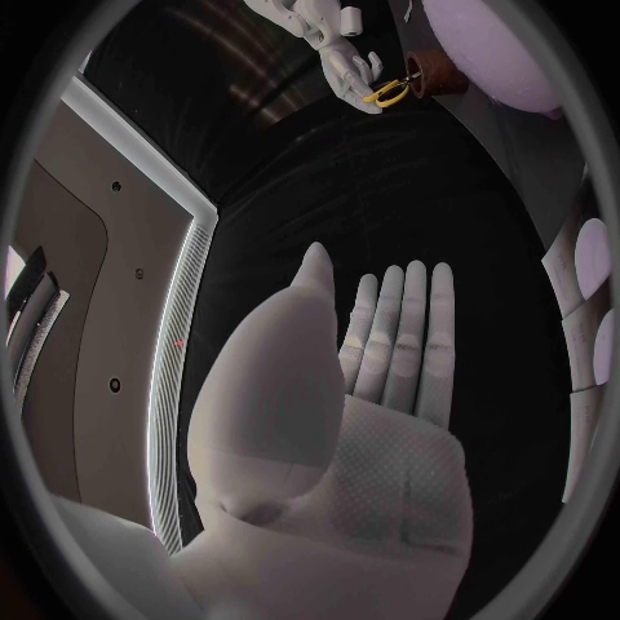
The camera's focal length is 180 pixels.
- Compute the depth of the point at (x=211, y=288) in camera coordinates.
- It's 1.169 meters away.
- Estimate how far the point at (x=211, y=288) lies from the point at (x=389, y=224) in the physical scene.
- About 1.193 meters, straight-line.
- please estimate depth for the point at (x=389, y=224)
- It's about 0.570 meters away.
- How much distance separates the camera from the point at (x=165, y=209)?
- It's 1.022 meters away.
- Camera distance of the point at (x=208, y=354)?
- The depth is 0.975 meters.
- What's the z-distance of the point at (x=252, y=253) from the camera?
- That's 0.967 meters.
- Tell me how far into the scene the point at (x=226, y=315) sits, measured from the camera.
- Its depth is about 0.956 meters.
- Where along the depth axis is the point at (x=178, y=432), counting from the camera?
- Maybe 1.006 meters.
